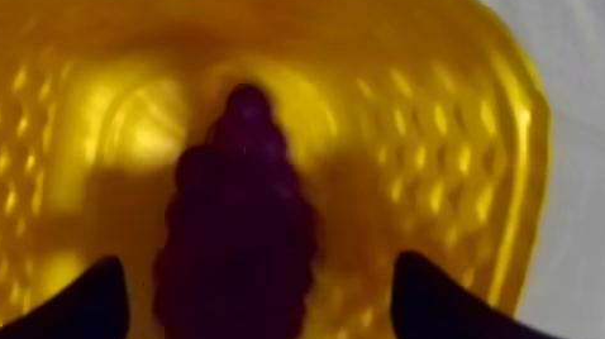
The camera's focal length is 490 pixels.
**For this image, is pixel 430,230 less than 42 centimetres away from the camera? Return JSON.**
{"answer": true}

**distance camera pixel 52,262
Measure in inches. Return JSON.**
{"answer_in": 7.2}

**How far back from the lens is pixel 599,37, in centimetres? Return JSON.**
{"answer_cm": 27.6}

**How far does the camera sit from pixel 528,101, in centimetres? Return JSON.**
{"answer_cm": 15.2}

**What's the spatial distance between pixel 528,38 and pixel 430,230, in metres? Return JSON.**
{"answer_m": 0.148}

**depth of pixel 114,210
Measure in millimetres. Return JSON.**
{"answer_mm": 200}

